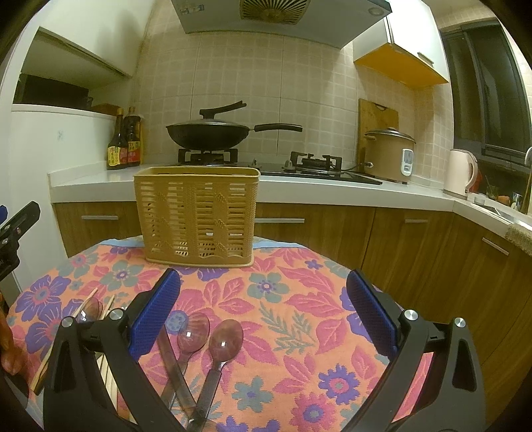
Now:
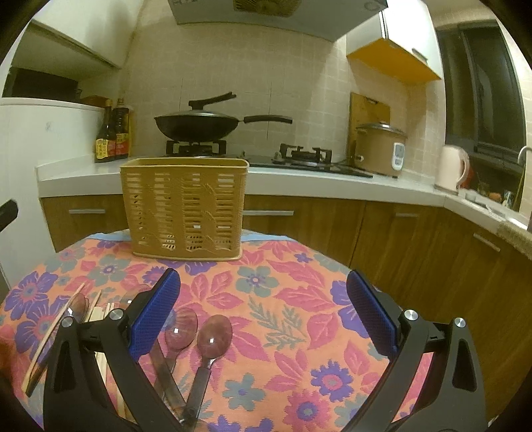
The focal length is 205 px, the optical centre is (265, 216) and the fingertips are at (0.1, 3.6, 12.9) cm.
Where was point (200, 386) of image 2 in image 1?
[210, 387]
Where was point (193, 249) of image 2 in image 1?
[205, 256]
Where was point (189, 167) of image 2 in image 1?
[201, 176]
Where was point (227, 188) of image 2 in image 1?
[239, 196]
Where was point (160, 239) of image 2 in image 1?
[173, 246]
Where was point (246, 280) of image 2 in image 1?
[258, 286]
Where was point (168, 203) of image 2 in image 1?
[180, 211]
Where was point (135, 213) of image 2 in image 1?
[148, 220]
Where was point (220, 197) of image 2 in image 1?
[232, 205]
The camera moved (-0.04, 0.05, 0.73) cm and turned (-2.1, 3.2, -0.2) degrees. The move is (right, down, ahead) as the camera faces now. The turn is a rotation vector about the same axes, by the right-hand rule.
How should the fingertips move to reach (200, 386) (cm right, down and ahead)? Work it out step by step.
In image 1: (210, 387)
Lens distortion: too large to triangulate
Estimated depth ~ 12.2 cm
Right of the camera ~ -5.6 cm
Down from the camera ~ 14.4 cm
From the fingertips = (right, down, depth) - fingertips = (-5.6, 14.4, 12.2) - (0.1, 3.6, 12.9) = (-5.7, 10.8, -0.7) cm
If I closed now, would that point be between the fingertips? no
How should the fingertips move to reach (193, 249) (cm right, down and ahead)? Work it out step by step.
In image 1: (205, 256)
Lens distortion: small
With the camera's turn undone = (205, 256) rotated by (2.1, -3.2, 0.2) degrees = (193, 249)
Parallax in x = 193 - 193 = 0 px, too small to triangulate
Estimated depth ~ 29.2 cm
Right of the camera ~ -10.9 cm
Down from the camera ~ 5.0 cm
From the fingertips = (right, down, depth) - fingertips = (-10.9, 5.0, 29.2) - (0.1, 3.6, 12.9) = (-11.0, 1.4, 16.3) cm
If I closed now, would that point be between the fingertips? no
